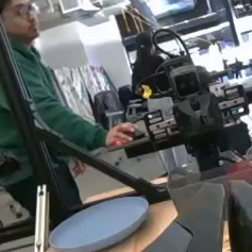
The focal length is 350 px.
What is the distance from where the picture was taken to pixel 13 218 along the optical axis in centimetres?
95.3

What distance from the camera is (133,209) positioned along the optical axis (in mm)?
724

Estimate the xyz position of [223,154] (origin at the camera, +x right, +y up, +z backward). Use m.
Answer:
(0.184, -0.054, -0.629)

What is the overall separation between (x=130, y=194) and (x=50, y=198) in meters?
0.181

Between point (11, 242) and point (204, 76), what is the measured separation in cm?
63.8

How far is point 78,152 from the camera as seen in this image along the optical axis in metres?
0.796

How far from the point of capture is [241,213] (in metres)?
0.088

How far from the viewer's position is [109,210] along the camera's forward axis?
0.768m

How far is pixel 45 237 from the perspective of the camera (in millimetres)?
748

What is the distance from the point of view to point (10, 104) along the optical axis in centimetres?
78.6

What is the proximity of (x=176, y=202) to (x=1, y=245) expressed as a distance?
1.695ft

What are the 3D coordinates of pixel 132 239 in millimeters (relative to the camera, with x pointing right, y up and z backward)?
(13, -206, -632)

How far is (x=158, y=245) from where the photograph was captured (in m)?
0.063

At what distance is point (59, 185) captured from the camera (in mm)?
842

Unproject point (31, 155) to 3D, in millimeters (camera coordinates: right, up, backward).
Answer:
(-200, -65, -803)
